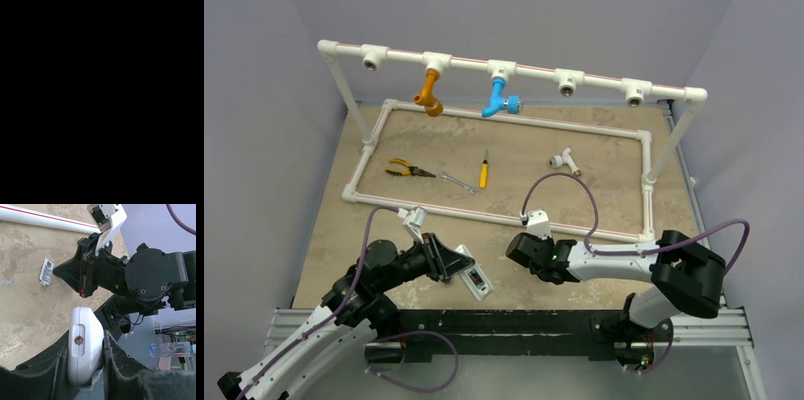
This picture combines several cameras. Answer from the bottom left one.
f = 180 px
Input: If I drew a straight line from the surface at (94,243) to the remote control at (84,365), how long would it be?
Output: 22 cm
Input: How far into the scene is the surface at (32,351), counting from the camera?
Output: 29 cm
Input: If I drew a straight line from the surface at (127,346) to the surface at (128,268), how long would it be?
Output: 42 cm
